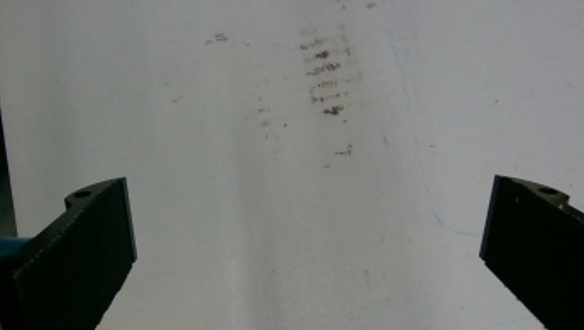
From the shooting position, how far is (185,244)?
259 millimetres

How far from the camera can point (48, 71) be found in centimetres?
25.4

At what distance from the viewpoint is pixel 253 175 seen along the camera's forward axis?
27.4 centimetres

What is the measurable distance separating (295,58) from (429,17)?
0.121 meters

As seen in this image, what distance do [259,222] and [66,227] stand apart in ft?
0.677

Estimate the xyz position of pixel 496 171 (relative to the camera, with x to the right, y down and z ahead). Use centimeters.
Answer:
(16.6, 0.6, 31.1)

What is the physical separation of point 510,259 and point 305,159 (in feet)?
0.649

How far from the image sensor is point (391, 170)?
0.294 m

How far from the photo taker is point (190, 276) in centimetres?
25.8

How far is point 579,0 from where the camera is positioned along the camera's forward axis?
0.344 m

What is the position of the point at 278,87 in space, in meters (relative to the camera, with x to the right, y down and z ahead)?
(-0.011, -0.060, 0.284)

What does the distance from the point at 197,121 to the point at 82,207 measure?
20.1 centimetres

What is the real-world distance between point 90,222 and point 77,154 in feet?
0.685

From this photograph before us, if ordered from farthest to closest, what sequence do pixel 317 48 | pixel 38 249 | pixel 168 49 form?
pixel 317 48
pixel 168 49
pixel 38 249

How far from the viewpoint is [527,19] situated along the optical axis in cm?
33.2

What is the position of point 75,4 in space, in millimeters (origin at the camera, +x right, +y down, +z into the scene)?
(-162, -120, 263)

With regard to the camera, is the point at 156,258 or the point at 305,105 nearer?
the point at 156,258

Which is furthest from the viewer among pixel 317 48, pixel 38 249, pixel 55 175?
pixel 317 48

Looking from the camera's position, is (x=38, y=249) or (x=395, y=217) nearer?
(x=38, y=249)

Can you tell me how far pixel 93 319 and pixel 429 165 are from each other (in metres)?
0.272

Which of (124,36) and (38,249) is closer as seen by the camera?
(38,249)

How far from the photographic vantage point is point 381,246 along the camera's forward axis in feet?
0.940

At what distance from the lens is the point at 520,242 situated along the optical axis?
0.088 meters
